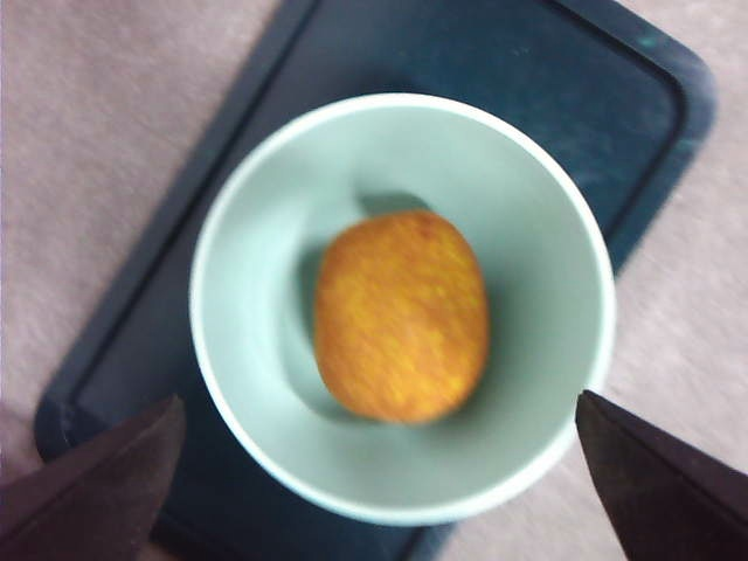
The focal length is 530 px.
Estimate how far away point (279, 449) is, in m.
0.166
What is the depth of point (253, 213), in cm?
17.6
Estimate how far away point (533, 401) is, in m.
0.170
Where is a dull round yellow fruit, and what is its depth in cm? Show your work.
Position in the image: (401, 306)
Edges: (401, 213), (401, 421)
Size in the image = 421 - 213 = 208 px
Actual size ≈ 6.8 cm
Distance = focal length × actual size / size in the image = 530 × 6.8 / 208 = 17.3 cm
